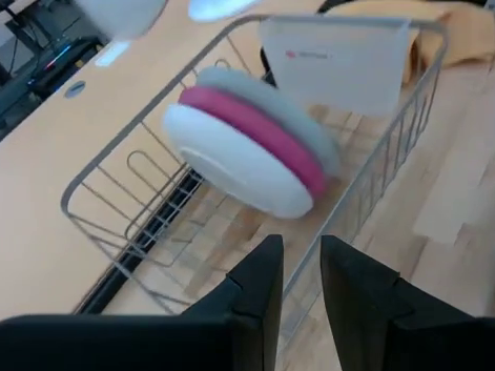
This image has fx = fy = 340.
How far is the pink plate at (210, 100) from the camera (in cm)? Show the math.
Real size ≈ 16.3 cm
Edge pixels: (192, 87), (325, 182)
Size in pixels = √((325 - 192)² + (182 - 87)²) = 163 px
Distance from the camera = focal length × real size / size in pixels = 340 × 16.3 / 163 = 34.0 cm
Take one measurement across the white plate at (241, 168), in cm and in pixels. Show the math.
Real size ≈ 17.6 cm
Edge pixels: (164, 116), (306, 211)
Size in pixels = √((306 - 164)² + (211 - 116)²) = 171 px
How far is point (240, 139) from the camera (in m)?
0.30
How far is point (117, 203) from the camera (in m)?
0.59
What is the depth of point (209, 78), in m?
0.34
